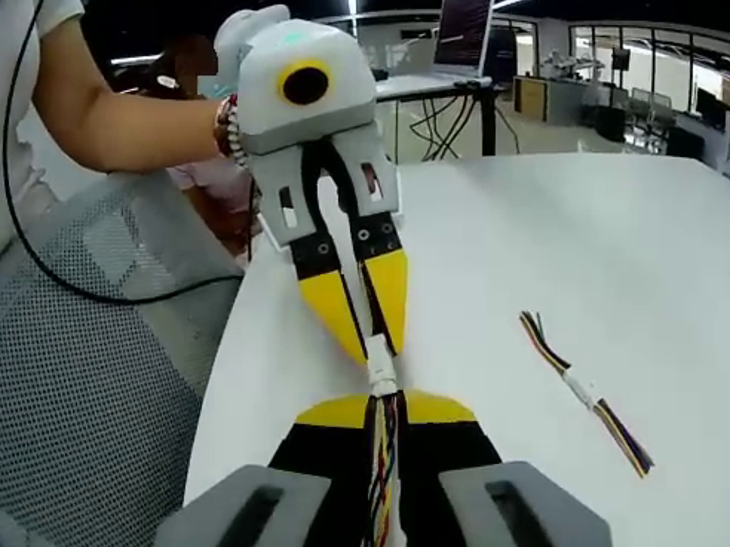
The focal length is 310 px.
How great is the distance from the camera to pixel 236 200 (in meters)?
0.78

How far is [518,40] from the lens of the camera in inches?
166.93

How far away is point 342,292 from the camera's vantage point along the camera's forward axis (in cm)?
14.6

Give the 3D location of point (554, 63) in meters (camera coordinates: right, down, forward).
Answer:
(3.175, -3.531, 3.676)

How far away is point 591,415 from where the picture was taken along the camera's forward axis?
5.75 inches

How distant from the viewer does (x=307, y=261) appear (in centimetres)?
15.1

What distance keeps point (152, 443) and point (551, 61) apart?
241.25 inches

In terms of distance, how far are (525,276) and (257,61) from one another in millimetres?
269

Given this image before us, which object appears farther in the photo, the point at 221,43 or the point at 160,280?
the point at 160,280

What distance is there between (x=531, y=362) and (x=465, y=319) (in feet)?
0.21

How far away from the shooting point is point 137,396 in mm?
177

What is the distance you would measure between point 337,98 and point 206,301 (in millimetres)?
235

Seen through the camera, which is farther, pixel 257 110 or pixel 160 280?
pixel 160 280

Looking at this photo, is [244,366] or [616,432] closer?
[616,432]

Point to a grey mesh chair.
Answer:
(71,384)

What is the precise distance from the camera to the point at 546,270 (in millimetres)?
263

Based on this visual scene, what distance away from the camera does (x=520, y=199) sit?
0.39 meters

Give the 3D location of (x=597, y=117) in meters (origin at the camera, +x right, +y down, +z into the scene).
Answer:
(3.273, -2.166, 3.114)
